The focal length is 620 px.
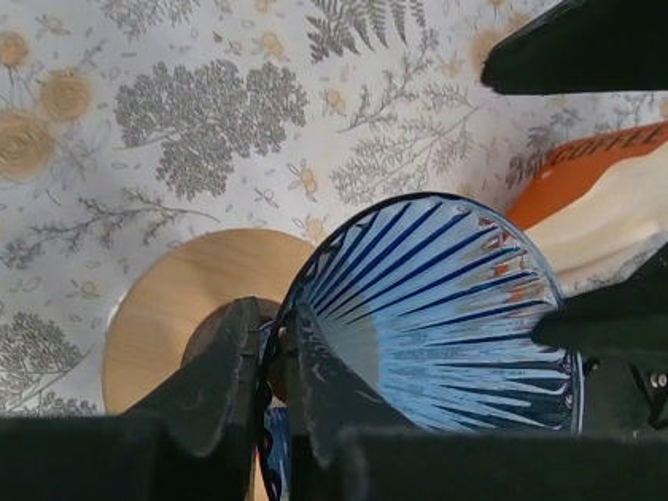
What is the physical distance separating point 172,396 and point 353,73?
0.40m

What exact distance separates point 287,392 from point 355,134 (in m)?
0.38

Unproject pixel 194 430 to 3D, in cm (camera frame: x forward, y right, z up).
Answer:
(7.3, -1.7, -2.1)

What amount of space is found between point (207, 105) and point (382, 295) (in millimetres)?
254

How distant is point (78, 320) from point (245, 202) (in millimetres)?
129

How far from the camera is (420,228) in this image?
16.4 centimetres

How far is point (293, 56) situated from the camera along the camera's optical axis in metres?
0.43

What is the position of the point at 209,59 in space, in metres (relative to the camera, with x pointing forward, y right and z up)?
(0.397, -0.082, 0.125)

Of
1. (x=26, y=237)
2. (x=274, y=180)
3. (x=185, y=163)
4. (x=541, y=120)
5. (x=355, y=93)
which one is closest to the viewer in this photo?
(x=26, y=237)

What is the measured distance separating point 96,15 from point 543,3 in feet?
1.23

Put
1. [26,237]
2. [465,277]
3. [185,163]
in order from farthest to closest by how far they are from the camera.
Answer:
1. [185,163]
2. [26,237]
3. [465,277]

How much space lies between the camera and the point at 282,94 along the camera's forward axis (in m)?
0.42

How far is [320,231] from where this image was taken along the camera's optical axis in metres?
0.44

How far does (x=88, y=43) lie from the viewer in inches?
14.20

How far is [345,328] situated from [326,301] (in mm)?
18

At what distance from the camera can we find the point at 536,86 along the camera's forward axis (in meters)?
0.16

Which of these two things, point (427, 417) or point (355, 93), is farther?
point (355, 93)

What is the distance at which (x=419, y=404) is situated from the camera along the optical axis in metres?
0.18

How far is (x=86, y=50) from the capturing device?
36.0cm

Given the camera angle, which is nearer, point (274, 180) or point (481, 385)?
point (481, 385)

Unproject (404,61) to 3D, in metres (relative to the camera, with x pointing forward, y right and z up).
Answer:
(0.471, 0.053, 0.143)

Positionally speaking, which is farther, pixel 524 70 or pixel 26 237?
pixel 26 237

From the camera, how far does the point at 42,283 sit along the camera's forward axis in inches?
13.74
